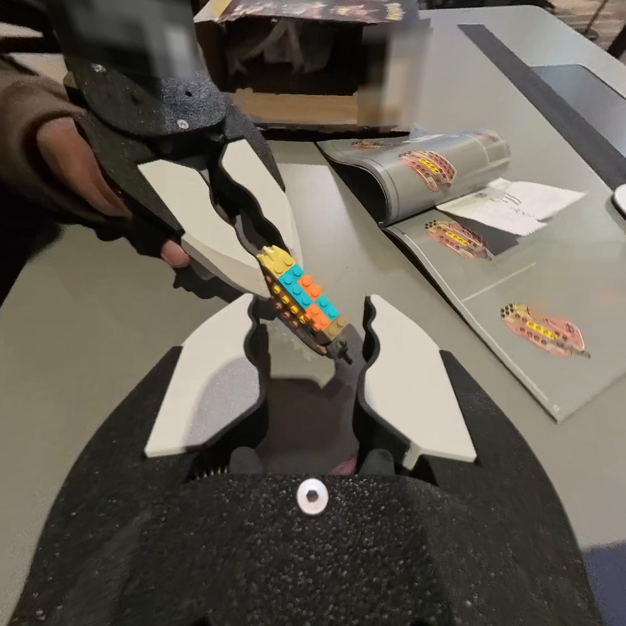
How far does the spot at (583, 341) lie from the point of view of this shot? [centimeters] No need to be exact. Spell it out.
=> nineteen centimetres
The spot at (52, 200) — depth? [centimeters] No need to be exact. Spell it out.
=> twenty-one centimetres
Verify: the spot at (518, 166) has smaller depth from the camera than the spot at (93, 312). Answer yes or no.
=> no
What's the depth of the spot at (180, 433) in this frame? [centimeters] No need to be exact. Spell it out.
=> six centimetres
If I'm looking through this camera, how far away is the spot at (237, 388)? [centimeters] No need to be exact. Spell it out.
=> eight centimetres
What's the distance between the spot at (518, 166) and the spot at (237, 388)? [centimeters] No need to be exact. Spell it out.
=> thirty-seven centimetres
